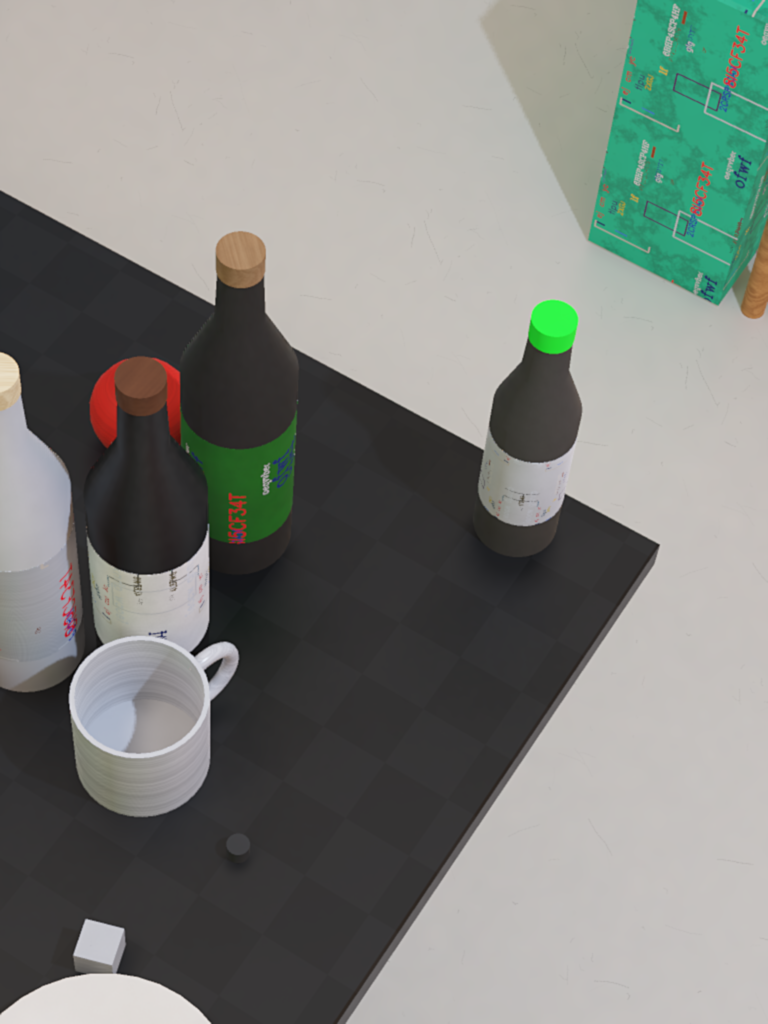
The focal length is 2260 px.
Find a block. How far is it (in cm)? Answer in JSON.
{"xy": [99, 948], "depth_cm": 138.9}
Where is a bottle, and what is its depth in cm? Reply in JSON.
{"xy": [147, 522], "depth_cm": 135.6}
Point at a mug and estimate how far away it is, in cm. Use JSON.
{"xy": [142, 717], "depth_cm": 150.3}
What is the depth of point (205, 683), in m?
1.432
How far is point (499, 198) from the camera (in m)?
2.681
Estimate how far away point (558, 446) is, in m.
1.492
